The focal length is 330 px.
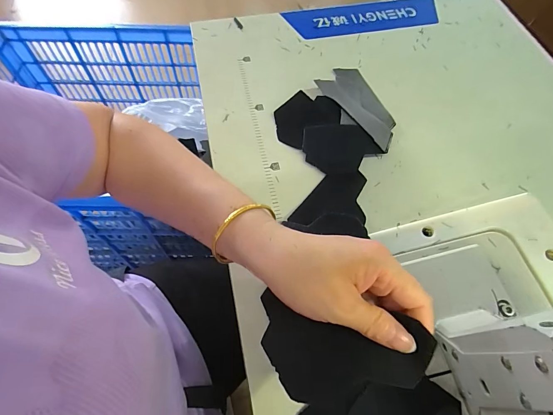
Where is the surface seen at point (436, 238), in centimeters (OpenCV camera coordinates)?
(17.1, 3.3, 35.4)

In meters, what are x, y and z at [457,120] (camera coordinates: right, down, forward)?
(0.251, -0.120, 0.459)

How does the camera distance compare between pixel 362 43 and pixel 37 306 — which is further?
pixel 362 43

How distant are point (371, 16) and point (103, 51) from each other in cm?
63.0

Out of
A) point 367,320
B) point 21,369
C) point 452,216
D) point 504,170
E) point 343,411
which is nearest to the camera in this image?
point 21,369

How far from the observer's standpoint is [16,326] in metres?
0.142

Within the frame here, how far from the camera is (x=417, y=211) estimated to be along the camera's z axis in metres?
0.386

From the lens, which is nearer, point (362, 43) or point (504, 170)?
point (504, 170)

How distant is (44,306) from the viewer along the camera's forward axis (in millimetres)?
153

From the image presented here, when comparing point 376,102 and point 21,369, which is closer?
point 21,369

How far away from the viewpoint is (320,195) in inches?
15.45

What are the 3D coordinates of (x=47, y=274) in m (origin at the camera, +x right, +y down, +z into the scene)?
(-0.114, 0.033, 0.165)

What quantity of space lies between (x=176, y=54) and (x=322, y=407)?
816 millimetres

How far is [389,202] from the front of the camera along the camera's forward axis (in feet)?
1.270

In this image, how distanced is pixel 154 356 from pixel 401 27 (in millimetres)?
601

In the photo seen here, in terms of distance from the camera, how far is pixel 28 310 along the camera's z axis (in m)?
0.147

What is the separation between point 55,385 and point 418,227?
338 millimetres

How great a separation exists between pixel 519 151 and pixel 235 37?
0.439 m

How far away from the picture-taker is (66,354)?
152mm

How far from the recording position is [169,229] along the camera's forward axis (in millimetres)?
685

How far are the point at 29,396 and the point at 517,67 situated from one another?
675 mm

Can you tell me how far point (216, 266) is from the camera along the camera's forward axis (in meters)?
0.506

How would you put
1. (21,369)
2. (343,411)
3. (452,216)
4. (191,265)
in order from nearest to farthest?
1. (21,369)
2. (343,411)
3. (452,216)
4. (191,265)
